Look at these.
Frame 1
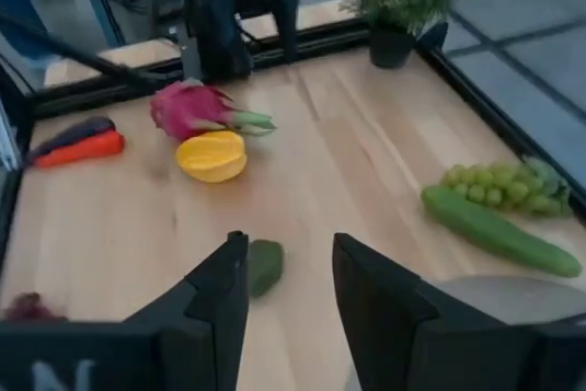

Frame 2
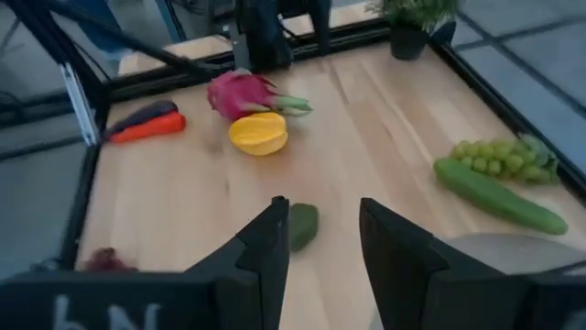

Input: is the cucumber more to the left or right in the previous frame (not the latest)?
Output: right
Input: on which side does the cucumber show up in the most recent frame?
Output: right
